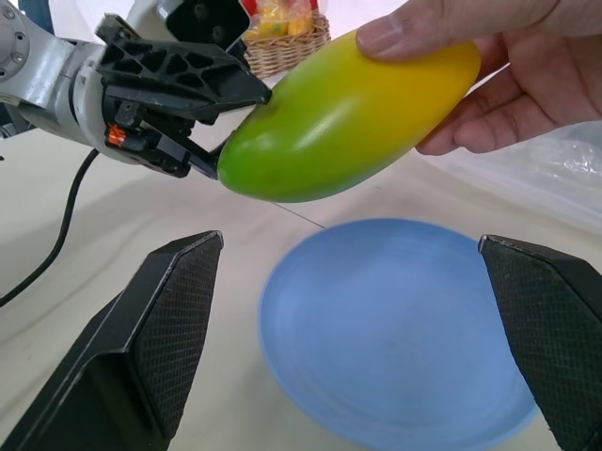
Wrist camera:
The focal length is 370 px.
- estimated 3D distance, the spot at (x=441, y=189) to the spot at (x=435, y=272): 13.7 centimetres
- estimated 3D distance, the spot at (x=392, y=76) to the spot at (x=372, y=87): 0.9 centimetres
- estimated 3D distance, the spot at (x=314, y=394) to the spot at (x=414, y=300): 10.8 centimetres
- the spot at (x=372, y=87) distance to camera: 12.5 centimetres
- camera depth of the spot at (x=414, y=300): 28.4 centimetres
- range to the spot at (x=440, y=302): 28.0 centimetres
